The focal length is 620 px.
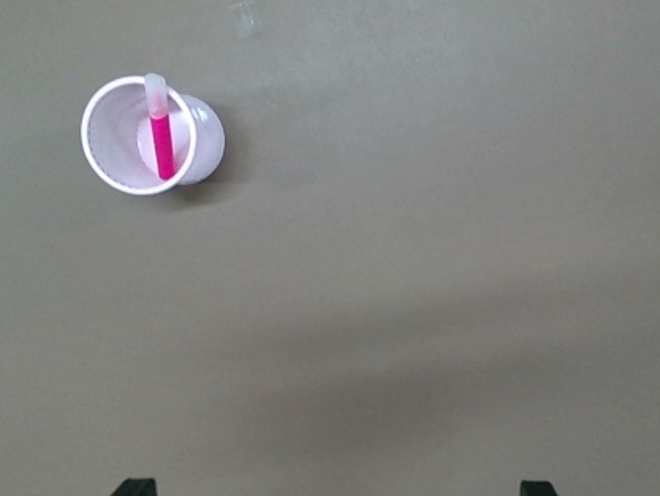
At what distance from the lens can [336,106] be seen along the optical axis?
56.6 cm

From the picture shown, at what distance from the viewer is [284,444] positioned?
0.622 metres

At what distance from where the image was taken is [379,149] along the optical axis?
1.862ft

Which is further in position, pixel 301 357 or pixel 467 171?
pixel 301 357

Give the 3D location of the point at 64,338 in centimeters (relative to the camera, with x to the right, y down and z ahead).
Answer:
(-26.2, 9.0, 62.7)

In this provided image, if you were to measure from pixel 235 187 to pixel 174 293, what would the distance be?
4.74 inches

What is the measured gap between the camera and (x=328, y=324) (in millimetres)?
598

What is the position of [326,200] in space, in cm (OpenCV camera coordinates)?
(-0.2, -4.4, 58.0)

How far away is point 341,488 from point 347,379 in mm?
118

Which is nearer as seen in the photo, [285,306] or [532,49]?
[532,49]

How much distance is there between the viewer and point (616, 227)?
556 millimetres

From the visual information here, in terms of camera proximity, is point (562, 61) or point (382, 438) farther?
point (382, 438)

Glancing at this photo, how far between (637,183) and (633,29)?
0.449ft

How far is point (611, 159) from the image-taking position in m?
0.547

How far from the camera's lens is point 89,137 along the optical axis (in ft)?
1.647

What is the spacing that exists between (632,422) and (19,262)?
623mm

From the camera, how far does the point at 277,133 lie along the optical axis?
1.886 ft

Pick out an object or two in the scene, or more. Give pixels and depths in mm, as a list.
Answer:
- pink cup [110, 144]: 533 mm
- pink marker [165, 141]: 526 mm
